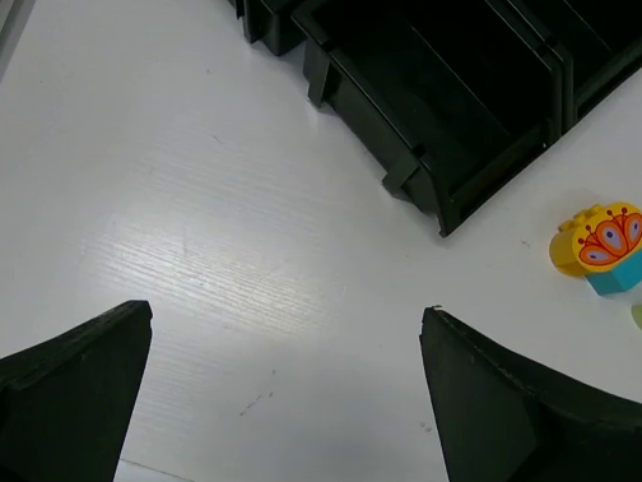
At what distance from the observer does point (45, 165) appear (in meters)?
0.37

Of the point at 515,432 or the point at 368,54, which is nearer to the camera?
the point at 515,432

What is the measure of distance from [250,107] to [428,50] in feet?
0.50

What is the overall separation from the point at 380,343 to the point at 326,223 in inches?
3.88

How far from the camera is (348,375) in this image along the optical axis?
0.36 m

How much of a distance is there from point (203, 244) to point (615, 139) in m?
0.34

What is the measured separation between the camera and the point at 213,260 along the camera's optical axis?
1.220ft

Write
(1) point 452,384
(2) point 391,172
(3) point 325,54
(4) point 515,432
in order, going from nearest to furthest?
(4) point 515,432, (1) point 452,384, (3) point 325,54, (2) point 391,172

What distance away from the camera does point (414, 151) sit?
0.32 metres

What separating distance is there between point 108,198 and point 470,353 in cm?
33.5

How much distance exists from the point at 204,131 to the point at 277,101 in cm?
6.2

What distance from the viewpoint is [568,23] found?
0.43 meters

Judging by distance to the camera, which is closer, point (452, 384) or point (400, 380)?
point (452, 384)

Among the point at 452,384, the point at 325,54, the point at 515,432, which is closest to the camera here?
the point at 515,432

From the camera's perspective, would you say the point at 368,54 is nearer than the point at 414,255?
No

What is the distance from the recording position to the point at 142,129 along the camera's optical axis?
1.265 ft

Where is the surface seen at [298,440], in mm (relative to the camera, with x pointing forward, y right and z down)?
(353, -16, 143)

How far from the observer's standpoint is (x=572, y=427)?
6.5 centimetres

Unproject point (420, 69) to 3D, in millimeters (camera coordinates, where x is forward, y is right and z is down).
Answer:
(413, 81, -139)

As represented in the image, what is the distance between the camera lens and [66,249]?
0.36m

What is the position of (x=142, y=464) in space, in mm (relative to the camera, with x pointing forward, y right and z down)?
(341, -127, 158)

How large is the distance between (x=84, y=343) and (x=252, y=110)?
317 millimetres

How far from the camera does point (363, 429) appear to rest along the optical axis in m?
0.36
